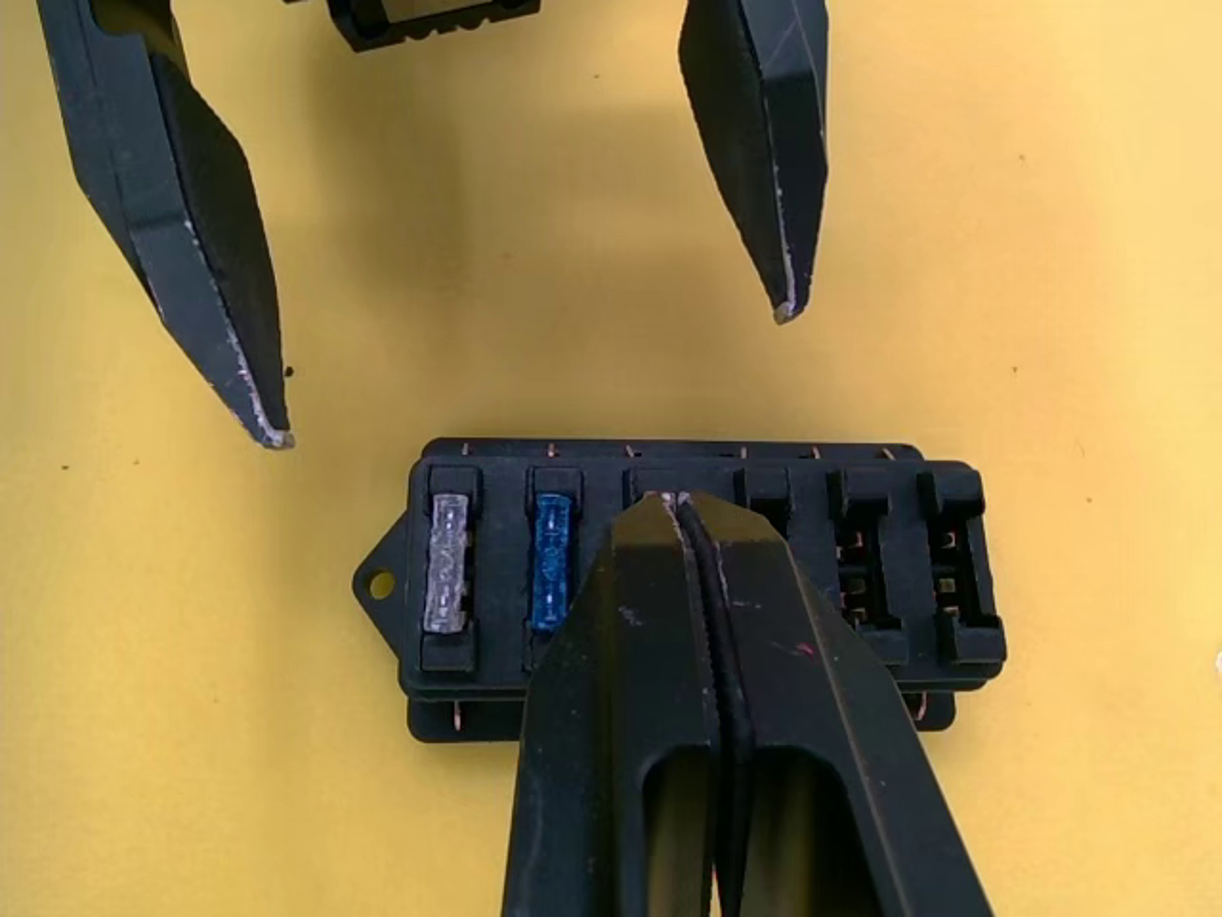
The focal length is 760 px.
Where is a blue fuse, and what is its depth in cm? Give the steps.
Pixel: (554, 507)
Opposite edges: (549, 631), (554, 494)
Size in the image = √((554 − 549)² + (631 − 494)²) = 137 px
True size ≈ 2.0 cm
Distance from the camera = focal length × true size / size in the image = 760 × 2.0 / 137 = 11.1 cm
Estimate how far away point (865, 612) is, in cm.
12.1
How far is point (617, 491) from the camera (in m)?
0.12
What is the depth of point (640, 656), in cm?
6.4
